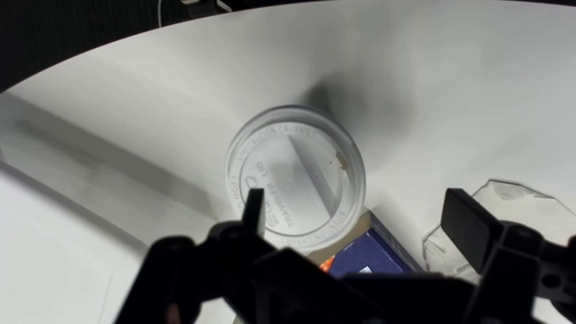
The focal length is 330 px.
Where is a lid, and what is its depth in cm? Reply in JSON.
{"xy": [294, 158], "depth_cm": 19.5}
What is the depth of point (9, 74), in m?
1.217
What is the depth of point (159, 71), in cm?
33.0
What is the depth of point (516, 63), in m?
0.271
